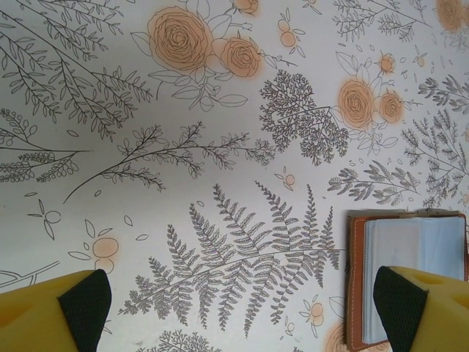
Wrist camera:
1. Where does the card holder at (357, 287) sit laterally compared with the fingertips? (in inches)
My estimate is 3.6 in to the right.
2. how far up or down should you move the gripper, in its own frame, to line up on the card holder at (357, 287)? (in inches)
The gripper should go 3.9 in down.
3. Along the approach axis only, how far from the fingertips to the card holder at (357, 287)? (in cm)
Close to 9.0 cm.
